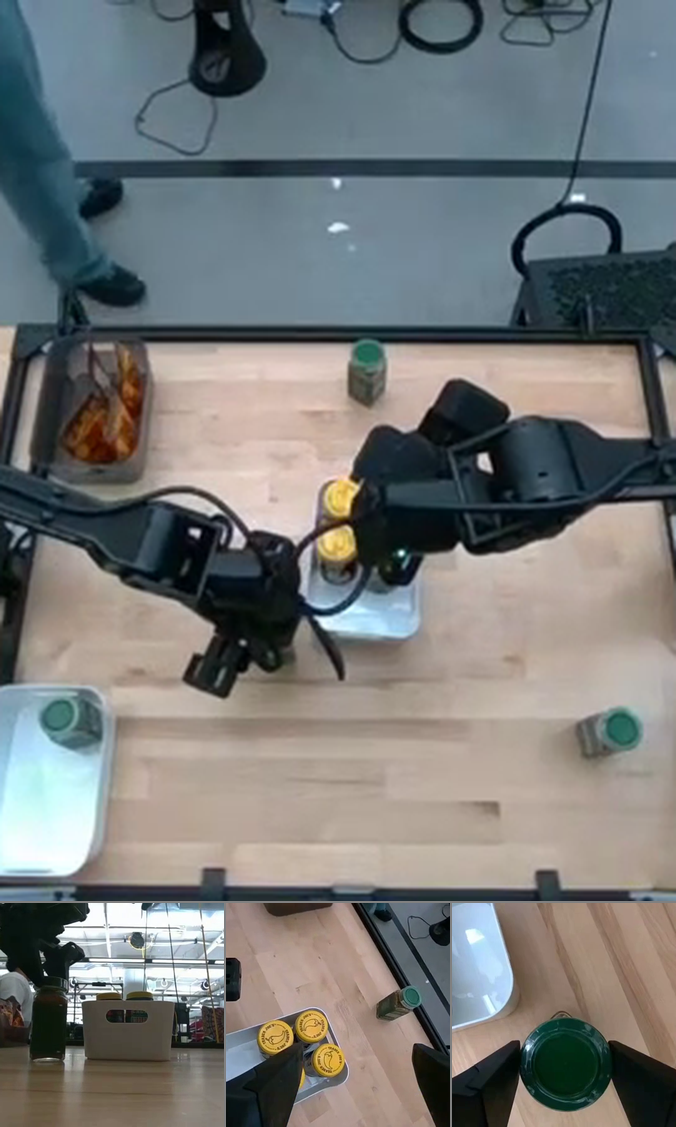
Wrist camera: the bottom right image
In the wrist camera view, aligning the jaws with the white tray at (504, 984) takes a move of 5 cm to the left and 2 cm up.
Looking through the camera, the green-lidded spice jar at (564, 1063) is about 9 cm away.
